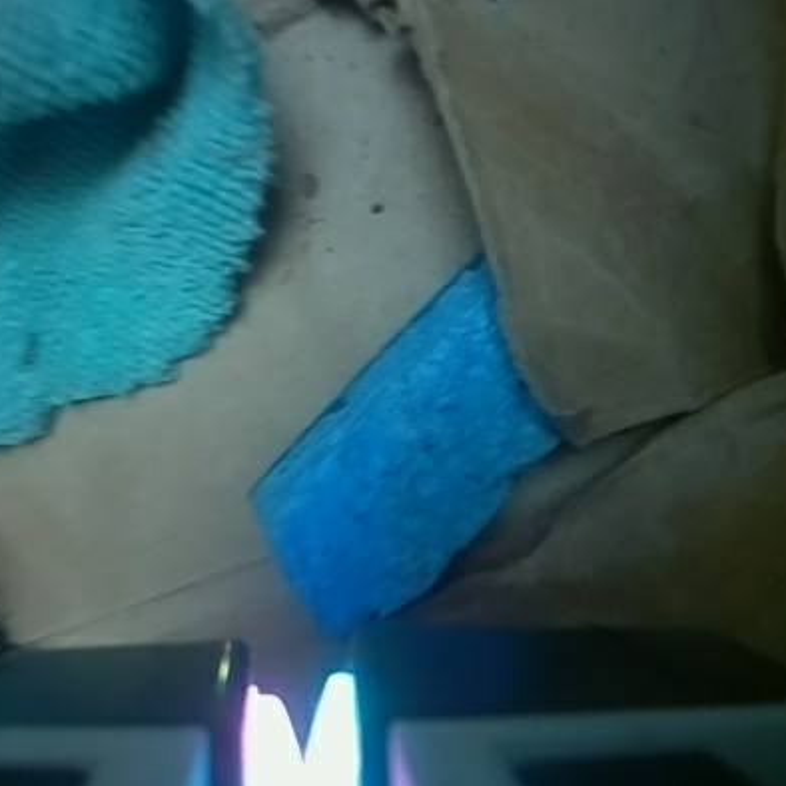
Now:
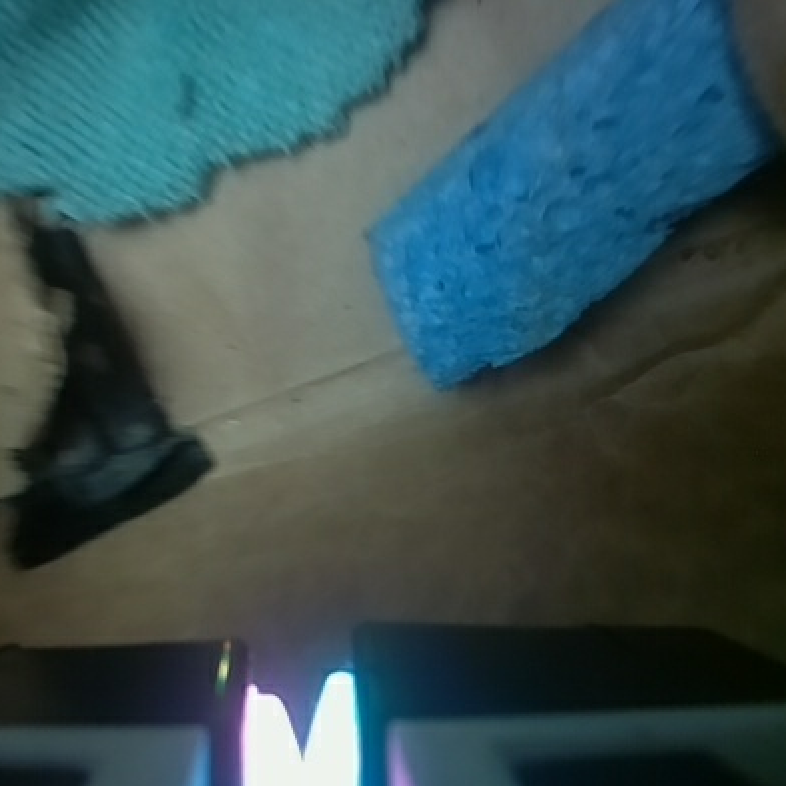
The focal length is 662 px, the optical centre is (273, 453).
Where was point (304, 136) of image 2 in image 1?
[139, 385]
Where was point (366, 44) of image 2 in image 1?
[190, 315]
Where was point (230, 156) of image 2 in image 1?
[71, 400]
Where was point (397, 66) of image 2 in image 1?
[219, 331]
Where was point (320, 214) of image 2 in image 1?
[153, 451]
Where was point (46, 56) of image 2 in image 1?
out of view
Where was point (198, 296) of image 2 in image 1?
[39, 520]
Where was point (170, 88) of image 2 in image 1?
[14, 342]
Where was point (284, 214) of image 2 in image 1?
[121, 450]
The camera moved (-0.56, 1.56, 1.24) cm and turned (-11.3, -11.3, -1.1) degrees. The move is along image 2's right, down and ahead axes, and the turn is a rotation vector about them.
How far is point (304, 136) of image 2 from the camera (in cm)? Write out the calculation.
In image 1: (139, 385)
Lens distortion: small
With the camera's turn undone = (139, 385) rotated by (11.3, 11.3, 1.1) degrees = (272, 250)
Parallax in y = 250 - 136 = 114 px
Pixels from centre = 250 - 453 = -203 px
Depth = (focal length · move down - pixels from centre · move ahead) / parallax = (662 · 1.56 - (-203) · 1.24) / 114 = (1032.72 - (-251.72)) / 114 = 1284.44 / 114 = 11.3 cm
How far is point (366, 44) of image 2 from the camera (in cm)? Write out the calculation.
In image 1: (190, 315)
Lens distortion: too large to triangulate
Depth by eye ≈ 9.9 cm
